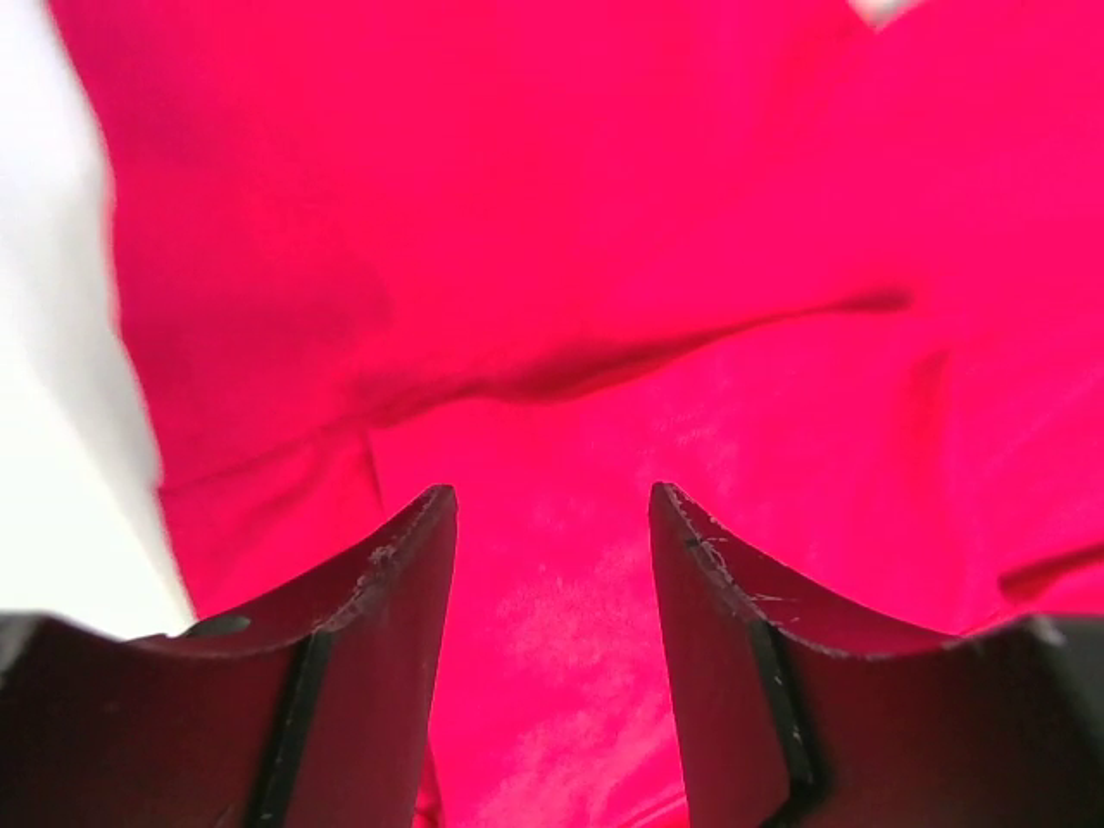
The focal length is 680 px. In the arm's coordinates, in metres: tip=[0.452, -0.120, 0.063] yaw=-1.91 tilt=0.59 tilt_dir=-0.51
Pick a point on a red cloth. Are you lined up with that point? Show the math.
Red cloth: at (545, 257)
Going straight down, the gripper lands at: (530, 430)
Error right in the picture ≈ 0.005 m
Error up in the picture ≈ 0.048 m
Picture right, in the arm's axes = (cos(yaw), sin(yaw)) = (cos(-1.91), sin(-1.91)) = (-0.333, -0.943)
Picture up, in the arm's axes = (-sin(yaw), cos(yaw)) = (0.943, -0.333)
Move = error right × picture right + error up × picture up = 0.005 × (-0.333, -0.943) + 0.048 × (0.943, -0.333) = (0.044, -0.021) m
Target = tip + move = (0.452, -0.120) + (0.044, -0.021) = (0.496, -0.141) m
Length of the move = √(0.044² + (-0.021)²) = 0.049 m
Lined up (within 0.02 m)? 0.049 ≥ 0.02, so no
